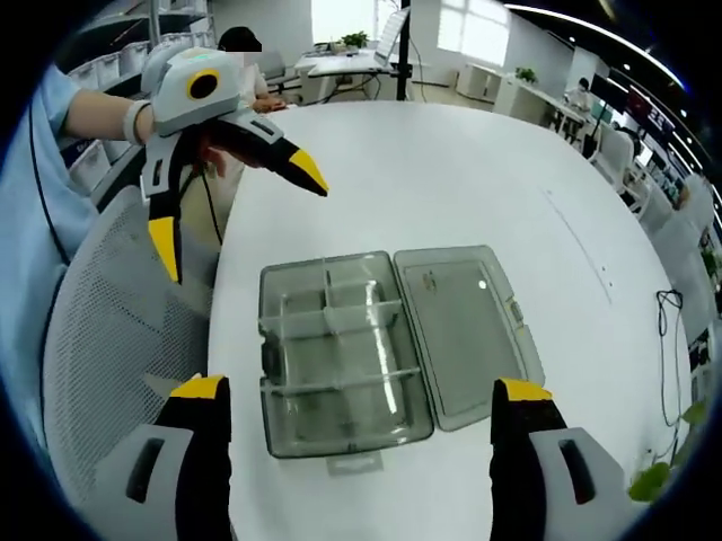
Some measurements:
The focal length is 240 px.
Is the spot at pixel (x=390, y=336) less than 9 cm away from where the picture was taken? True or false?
false

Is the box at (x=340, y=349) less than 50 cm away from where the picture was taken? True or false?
true

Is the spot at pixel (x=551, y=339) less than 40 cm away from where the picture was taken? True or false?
true

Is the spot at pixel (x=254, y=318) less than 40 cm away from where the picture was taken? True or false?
true

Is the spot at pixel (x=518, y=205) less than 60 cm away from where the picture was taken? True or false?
true

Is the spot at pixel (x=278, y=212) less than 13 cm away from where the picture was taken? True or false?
false

